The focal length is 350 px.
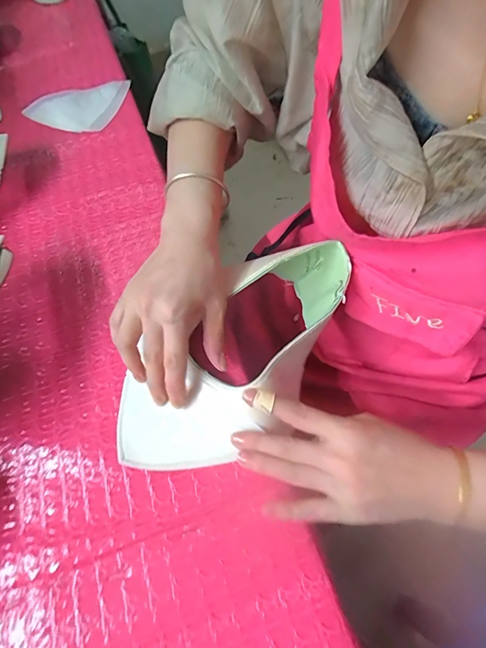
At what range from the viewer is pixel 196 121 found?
0.31 metres

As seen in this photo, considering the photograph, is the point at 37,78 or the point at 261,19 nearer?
the point at 261,19

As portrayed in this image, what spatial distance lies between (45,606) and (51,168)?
44.3 cm

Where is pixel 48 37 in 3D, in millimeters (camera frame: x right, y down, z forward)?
(-304, -448, 550)

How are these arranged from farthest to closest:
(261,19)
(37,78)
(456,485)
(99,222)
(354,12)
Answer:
(37,78)
(99,222)
(261,19)
(456,485)
(354,12)

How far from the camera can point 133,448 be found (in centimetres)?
27.7

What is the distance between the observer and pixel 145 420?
288mm

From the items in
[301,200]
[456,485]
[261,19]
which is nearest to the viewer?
[456,485]

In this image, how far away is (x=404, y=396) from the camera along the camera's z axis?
38.9 centimetres

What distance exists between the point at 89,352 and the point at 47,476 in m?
0.10

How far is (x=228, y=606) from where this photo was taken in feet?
0.76

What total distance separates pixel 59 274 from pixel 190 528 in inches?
10.77

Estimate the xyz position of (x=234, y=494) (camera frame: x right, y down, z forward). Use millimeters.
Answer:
(-6, 127, 263)

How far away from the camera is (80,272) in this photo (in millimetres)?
361

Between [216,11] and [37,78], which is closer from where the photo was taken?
[216,11]

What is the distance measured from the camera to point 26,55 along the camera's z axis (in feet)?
1.75

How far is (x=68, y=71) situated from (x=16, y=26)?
0.548ft

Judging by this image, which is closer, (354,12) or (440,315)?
(354,12)

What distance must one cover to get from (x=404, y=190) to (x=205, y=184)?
0.16 meters

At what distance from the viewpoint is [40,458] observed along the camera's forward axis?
281 mm

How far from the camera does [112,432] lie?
287mm

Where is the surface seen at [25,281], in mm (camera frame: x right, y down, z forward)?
(-224, -44, 363)

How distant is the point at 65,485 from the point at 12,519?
0.139 ft
